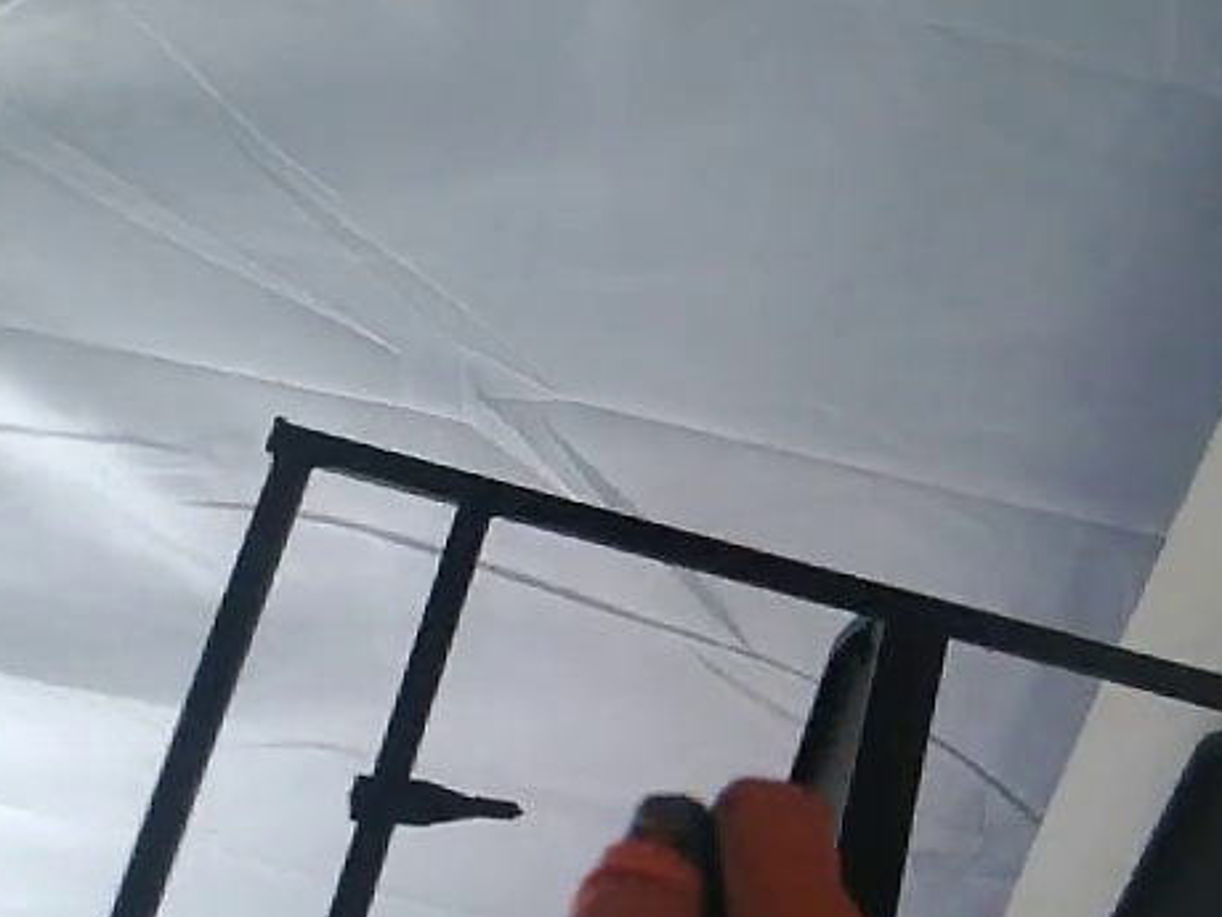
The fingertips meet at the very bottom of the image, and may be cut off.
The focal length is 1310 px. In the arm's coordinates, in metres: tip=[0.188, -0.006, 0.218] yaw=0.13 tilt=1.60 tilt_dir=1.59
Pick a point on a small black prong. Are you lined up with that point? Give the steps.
Small black prong: at (442, 806)
Going straight down, the gripper lands: right of the picture
Gap right in the picture ≈ -0.133 m
Gap up in the picture ≈ 0.262 m
Picture right, in the arm's axes = (cos(yaw), sin(yaw)) = (cos(0.13), sin(0.13)) = (0.992, 0.130)
Picture up, in the arm's axes = (-sin(yaw), cos(yaw)) = (-0.130, 0.992)
Move = gap right * picture right + gap up * picture up = -0.133 * (0.992, 0.130) + 0.262 * (-0.130, 0.992) = (-0.166, 0.243) m
Target = tip + move = (0.188, -0.006) + (-0.166, 0.243) = (0.022, 0.237) m
Length of the move = sqrt((-0.166)^2 + 0.243^2) = 0.294 m
Lined up (within 0.02 m)? 0.294 >= 0.02, so no
